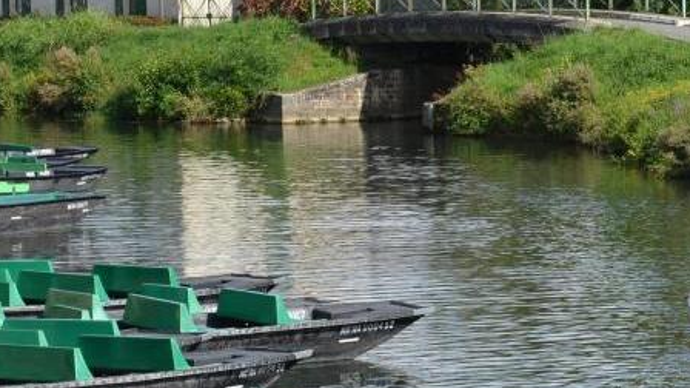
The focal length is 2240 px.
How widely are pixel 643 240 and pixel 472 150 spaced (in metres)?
18.8

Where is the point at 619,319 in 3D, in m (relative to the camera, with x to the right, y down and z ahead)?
(3.83, 1.75, 31.06)

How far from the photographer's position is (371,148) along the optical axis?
59385 millimetres

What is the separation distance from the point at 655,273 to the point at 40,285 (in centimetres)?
1042

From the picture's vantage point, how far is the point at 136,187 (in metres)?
50.6

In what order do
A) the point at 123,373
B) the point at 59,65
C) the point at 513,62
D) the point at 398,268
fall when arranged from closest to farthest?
the point at 123,373 < the point at 398,268 < the point at 513,62 < the point at 59,65

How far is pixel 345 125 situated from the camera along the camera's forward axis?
67725mm

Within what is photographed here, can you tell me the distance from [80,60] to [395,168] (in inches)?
862

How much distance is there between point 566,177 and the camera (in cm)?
4966

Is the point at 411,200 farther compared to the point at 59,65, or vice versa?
the point at 59,65

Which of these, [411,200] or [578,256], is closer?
[578,256]

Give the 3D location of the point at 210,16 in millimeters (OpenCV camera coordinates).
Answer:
(-4673, -6173, 77765)

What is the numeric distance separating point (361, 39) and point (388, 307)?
41545 mm

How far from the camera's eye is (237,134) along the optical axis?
65092 mm

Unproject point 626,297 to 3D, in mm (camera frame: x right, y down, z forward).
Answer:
(4155, 1538, 32937)

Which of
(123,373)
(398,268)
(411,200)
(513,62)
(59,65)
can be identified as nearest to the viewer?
(123,373)

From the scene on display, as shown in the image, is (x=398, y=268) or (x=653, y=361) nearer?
(x=653, y=361)

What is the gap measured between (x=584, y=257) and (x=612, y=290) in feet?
12.0

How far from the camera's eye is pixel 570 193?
46701mm

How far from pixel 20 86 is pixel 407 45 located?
1305 centimetres

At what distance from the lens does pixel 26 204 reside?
139 feet

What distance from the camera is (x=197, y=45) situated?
232 ft

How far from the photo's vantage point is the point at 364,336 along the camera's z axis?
2789 centimetres
